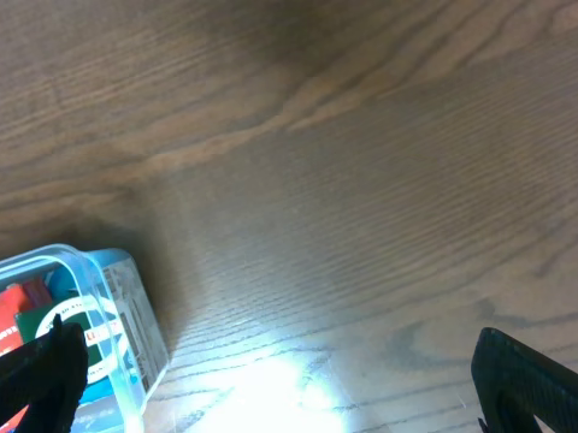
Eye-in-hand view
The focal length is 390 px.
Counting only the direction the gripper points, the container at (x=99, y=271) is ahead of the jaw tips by 139 millimeters.
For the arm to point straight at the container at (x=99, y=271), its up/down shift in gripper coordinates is 65 millimeters down.
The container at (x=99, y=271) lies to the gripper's left.
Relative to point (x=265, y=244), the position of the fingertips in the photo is lower.
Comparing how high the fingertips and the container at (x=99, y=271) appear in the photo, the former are lower.
